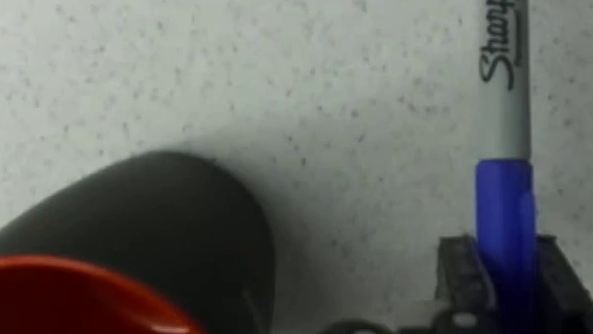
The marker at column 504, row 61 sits 0.16m from the camera.
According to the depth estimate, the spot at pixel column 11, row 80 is 0.25m from the camera.
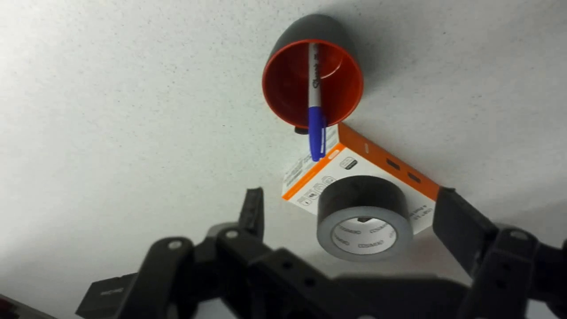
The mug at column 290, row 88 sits 0.34m from the camera.
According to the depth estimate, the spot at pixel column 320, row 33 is 0.27m from the camera.
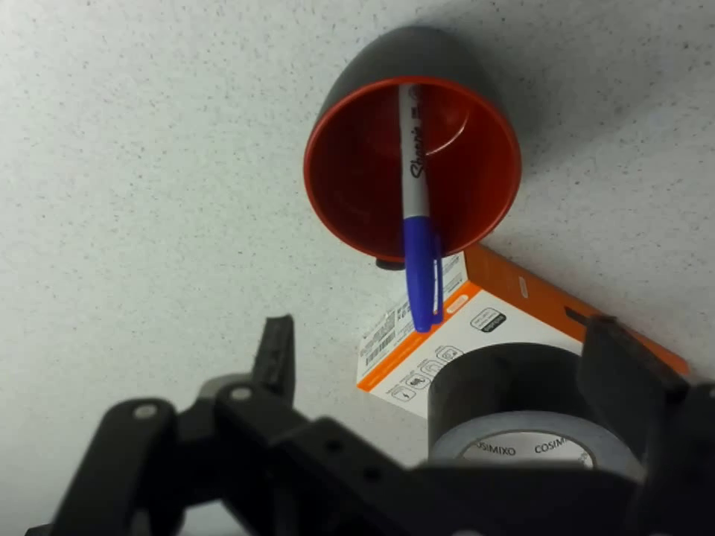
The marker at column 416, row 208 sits 0.25m from the camera.
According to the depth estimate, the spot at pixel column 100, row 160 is 0.33m from the camera.
